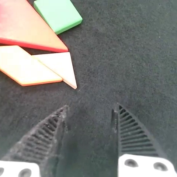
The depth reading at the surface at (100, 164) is 15 cm.
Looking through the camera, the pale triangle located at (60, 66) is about 15 cm away.
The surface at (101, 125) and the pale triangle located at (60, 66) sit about 7 cm from each other.
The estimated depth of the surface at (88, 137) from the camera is 15 cm.
